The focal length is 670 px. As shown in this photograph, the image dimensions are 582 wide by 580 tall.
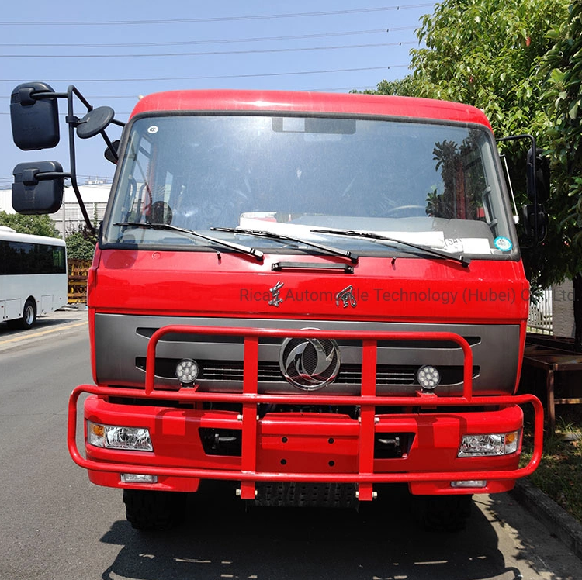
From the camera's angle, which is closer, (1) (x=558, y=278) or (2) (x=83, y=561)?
(2) (x=83, y=561)

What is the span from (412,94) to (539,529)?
6675mm

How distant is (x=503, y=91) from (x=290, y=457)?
517cm

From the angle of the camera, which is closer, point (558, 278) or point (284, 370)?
point (284, 370)

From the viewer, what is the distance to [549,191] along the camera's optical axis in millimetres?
4202

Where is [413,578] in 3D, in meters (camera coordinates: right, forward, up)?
(0.65, 3.55, -1.54)

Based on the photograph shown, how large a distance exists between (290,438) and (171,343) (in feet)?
2.50

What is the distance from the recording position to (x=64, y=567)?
362cm

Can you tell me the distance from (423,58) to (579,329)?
395 centimetres

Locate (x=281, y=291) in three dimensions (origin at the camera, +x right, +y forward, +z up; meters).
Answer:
(-0.05, 3.32, -0.01)

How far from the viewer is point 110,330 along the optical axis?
3.40 m

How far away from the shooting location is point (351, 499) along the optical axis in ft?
11.1

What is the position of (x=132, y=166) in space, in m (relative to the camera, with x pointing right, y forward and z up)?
(-0.91, 3.84, 0.71)

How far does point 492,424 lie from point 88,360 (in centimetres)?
1020

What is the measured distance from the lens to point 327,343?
3.33m

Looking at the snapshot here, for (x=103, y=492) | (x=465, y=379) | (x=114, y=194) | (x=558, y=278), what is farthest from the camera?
(x=558, y=278)

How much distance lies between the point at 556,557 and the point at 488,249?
72.2 inches

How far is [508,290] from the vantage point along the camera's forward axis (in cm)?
346

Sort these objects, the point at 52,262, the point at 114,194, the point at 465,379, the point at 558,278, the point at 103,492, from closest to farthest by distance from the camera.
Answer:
the point at 465,379, the point at 114,194, the point at 103,492, the point at 558,278, the point at 52,262

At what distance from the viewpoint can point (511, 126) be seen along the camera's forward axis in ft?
21.6

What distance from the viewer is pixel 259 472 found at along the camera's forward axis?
319 centimetres

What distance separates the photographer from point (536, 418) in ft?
11.0

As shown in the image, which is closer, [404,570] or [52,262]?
[404,570]
